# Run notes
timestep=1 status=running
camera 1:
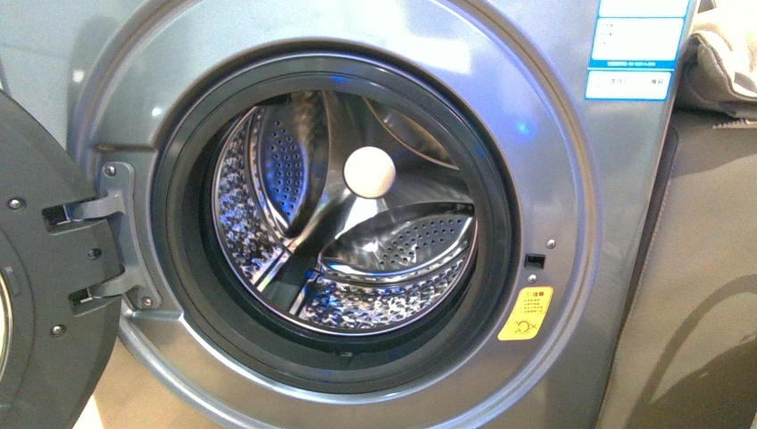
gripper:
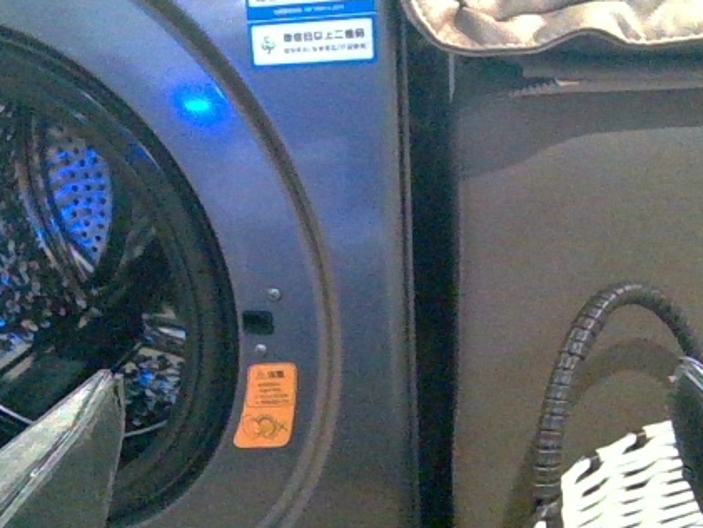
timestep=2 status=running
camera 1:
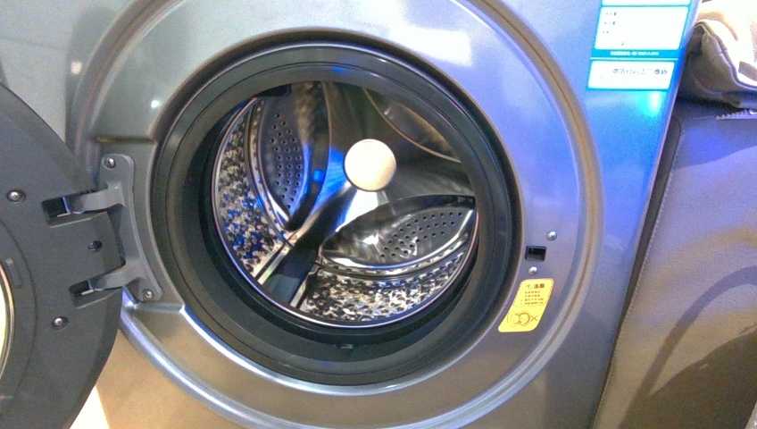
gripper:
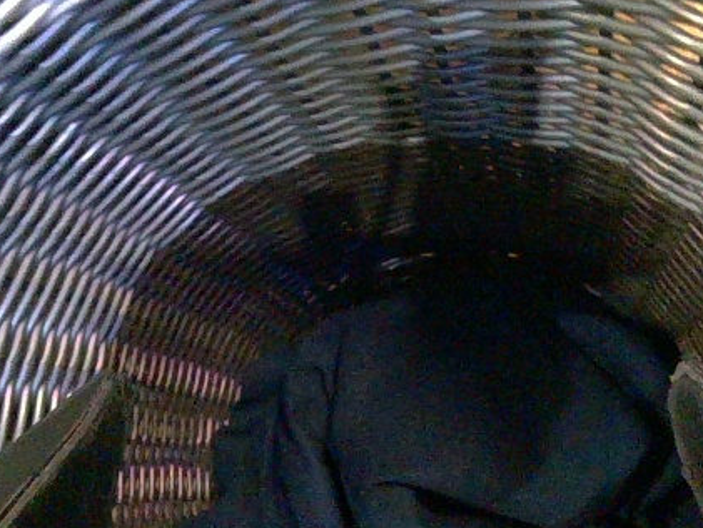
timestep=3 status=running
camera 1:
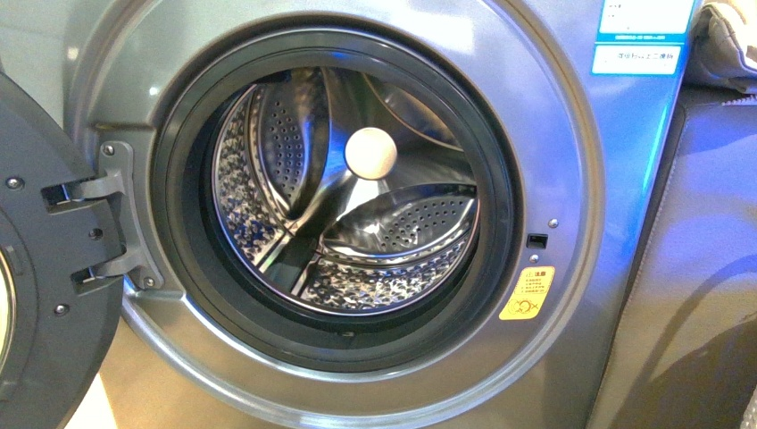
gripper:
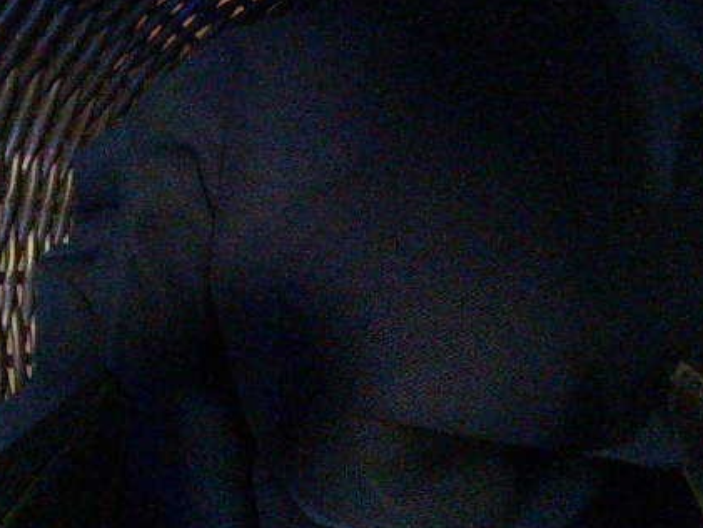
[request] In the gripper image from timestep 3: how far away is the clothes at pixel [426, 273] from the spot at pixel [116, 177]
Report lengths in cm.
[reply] 12 cm
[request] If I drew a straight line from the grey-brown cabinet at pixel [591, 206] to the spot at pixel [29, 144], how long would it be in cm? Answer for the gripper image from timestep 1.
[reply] 70 cm
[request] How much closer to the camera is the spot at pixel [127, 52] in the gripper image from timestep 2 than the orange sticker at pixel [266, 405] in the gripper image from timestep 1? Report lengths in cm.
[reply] 17 cm
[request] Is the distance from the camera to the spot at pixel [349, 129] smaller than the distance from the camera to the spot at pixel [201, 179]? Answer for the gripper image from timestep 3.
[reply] yes
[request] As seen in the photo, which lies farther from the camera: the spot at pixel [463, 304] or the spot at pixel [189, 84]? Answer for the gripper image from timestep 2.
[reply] the spot at pixel [463, 304]
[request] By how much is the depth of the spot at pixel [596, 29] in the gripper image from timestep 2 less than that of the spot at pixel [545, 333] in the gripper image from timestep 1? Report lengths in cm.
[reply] 15 cm
